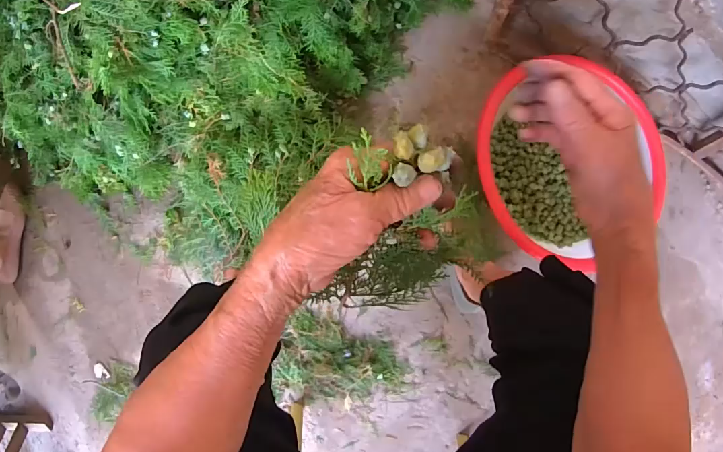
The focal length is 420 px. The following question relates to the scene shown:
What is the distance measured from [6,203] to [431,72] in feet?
3.24

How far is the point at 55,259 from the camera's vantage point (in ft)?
2.41

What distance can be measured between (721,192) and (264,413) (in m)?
1.05

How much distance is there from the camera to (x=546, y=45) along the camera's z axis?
0.71 metres

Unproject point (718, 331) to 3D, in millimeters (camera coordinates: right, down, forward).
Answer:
(880, 254, 709)

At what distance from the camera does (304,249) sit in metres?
0.23

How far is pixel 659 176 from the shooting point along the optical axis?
1.979ft

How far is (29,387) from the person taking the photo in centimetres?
71.0

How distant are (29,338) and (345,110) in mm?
890

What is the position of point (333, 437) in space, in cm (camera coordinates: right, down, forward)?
(-5.3, 39.7, 70.7)

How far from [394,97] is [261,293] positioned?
0.59m

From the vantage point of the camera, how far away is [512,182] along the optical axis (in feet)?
2.25

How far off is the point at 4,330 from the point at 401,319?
3.216 feet

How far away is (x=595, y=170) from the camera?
0.787 feet

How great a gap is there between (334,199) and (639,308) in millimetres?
213

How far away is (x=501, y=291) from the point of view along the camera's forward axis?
1.570 feet

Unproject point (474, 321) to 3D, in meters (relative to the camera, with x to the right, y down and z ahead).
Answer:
(0.205, 0.173, 0.718)

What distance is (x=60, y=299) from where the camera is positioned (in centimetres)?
71.9
